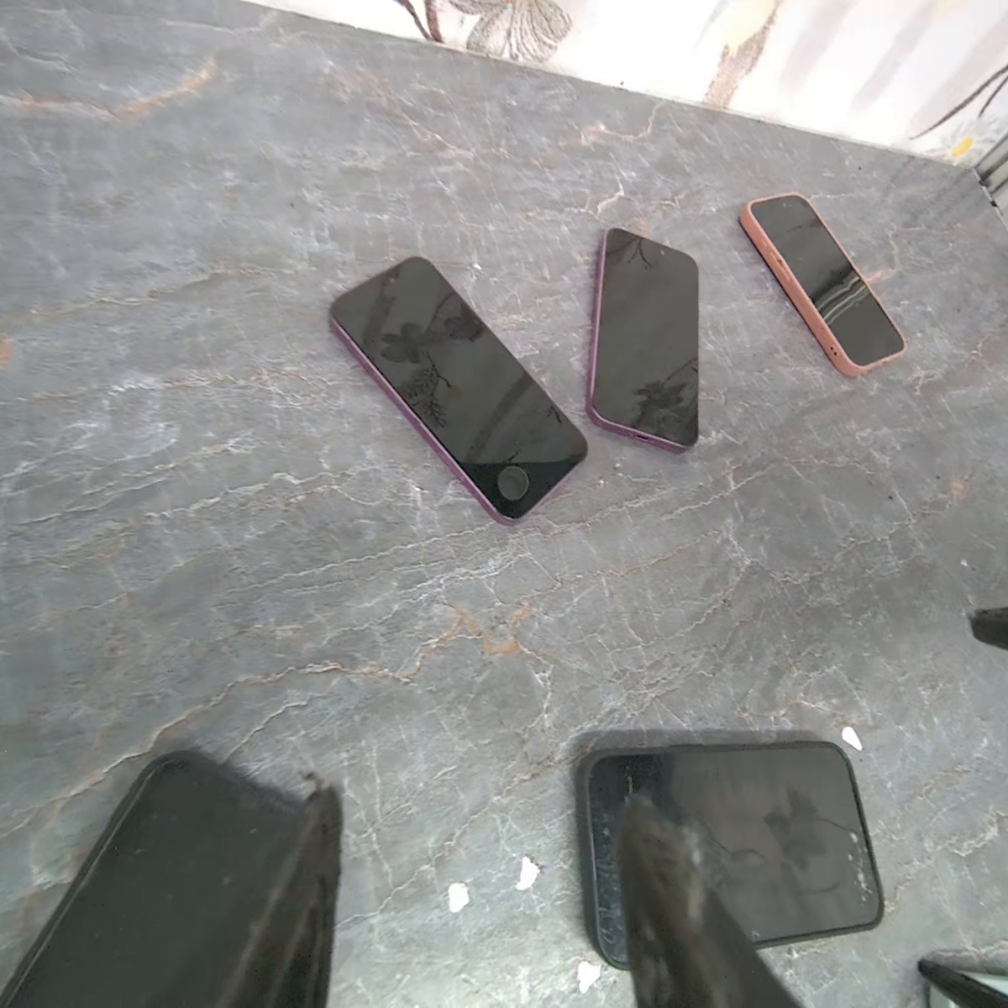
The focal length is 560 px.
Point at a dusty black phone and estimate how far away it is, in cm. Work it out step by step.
Pixel: (409, 327)
Edge pixels: (369, 280), (550, 491)
Size in the image = sqrt((550 - 369)^2 + (491 - 280)^2) = 278 px
Actual size ≈ 14.5 cm
Depth = focal length * actual size / size in the image = 560 * 14.5 / 278 = 29.2 cm
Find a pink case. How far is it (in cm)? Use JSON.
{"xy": [846, 365], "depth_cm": 40.3}
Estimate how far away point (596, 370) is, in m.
0.332
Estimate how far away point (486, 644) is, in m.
0.259
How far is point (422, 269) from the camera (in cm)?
31.7
